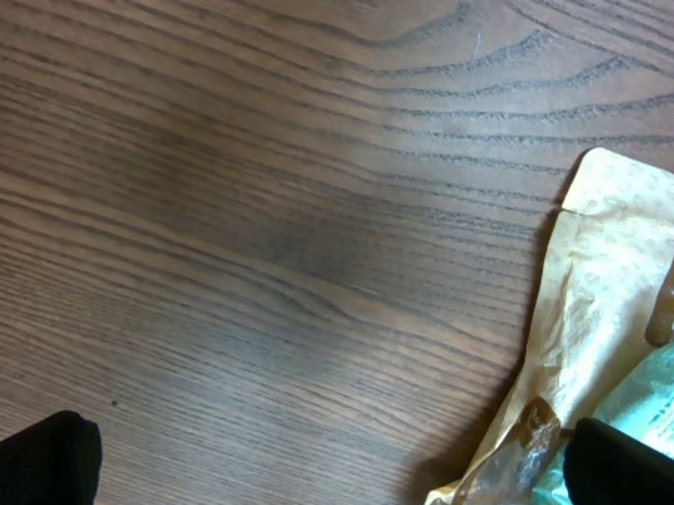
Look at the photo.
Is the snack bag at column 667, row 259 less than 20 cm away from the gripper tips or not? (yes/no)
Yes
